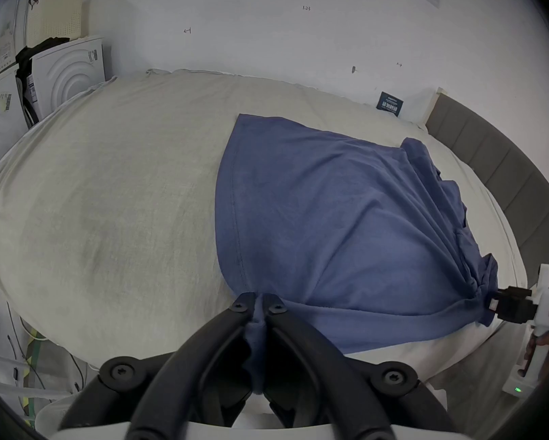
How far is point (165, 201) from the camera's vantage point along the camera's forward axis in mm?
216

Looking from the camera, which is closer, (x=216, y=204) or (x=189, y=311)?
(x=189, y=311)

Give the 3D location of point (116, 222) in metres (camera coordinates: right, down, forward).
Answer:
(-0.189, 0.006, 0.180)

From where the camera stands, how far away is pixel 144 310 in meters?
0.140

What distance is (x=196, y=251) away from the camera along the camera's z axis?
0.619ft

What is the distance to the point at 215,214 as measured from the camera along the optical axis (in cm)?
21.7

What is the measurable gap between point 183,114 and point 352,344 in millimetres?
508

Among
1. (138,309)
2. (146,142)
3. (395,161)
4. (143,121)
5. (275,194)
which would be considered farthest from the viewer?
(395,161)

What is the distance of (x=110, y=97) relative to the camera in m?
0.430

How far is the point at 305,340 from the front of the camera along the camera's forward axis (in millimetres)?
67

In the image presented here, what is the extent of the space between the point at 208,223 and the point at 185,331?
11.8 cm

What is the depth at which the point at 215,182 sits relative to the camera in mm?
252

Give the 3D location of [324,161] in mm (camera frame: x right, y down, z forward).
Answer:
(89, -102, 324)

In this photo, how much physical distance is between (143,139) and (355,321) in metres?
0.427

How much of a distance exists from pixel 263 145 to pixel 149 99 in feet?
1.417

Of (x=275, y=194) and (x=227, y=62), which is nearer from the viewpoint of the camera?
(x=275, y=194)

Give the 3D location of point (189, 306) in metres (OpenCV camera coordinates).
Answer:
(-0.077, 0.080, 0.154)

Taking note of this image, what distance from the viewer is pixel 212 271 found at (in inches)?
7.09

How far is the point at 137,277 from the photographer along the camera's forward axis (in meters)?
0.155

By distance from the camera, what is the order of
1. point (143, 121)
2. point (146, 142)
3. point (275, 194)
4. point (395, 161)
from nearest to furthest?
point (275, 194), point (146, 142), point (143, 121), point (395, 161)

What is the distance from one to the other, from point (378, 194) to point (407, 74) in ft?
3.875

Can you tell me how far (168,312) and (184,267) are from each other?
4.8 centimetres

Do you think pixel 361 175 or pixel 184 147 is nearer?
pixel 184 147
